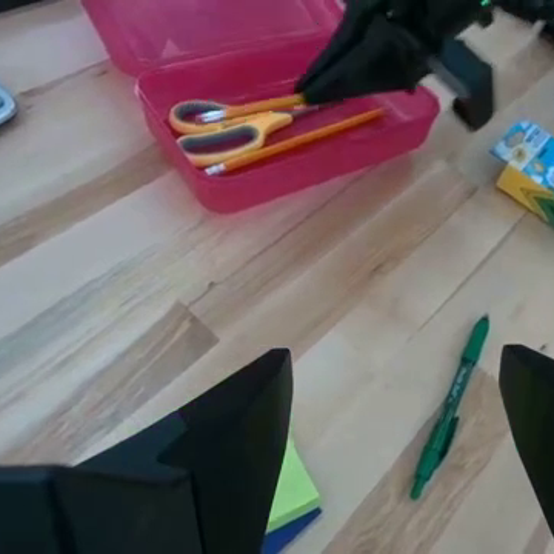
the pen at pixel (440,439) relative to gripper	right by 1.9in, then down by 5.9in, then forward by 6.7in
